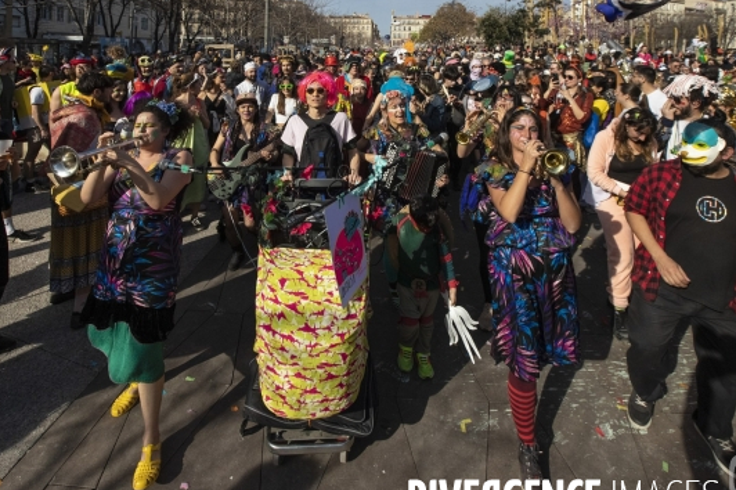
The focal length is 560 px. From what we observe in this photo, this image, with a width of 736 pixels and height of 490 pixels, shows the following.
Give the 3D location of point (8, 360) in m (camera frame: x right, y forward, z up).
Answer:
(-2.59, 3.96, -0.83)

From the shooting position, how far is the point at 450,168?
869 cm

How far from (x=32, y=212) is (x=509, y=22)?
2676 centimetres

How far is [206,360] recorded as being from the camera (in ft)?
13.3

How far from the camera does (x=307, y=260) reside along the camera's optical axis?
2.67m

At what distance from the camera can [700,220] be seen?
2923 millimetres

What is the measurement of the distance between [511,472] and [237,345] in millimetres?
2205

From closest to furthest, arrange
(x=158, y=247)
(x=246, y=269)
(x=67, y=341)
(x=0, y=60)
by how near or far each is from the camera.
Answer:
(x=158, y=247)
(x=67, y=341)
(x=246, y=269)
(x=0, y=60)

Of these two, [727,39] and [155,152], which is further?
[727,39]

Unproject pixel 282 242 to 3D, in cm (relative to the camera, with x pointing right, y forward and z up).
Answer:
(-44, 290, 1)

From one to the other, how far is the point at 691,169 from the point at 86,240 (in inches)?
167

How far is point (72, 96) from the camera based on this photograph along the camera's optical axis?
575 cm

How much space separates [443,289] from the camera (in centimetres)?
374

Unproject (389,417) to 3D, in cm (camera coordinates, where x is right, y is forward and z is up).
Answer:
(13, 346, -107)

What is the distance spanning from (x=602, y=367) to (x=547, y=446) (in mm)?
1100

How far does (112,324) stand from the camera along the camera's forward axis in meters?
2.95

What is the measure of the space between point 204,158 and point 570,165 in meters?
3.80

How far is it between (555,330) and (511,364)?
297 mm

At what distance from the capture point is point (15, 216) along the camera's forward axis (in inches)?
274

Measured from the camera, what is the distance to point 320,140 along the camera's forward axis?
15.6ft

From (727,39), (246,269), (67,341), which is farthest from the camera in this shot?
(727,39)

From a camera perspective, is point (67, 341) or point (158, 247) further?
point (67, 341)

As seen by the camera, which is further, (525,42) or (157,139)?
(525,42)
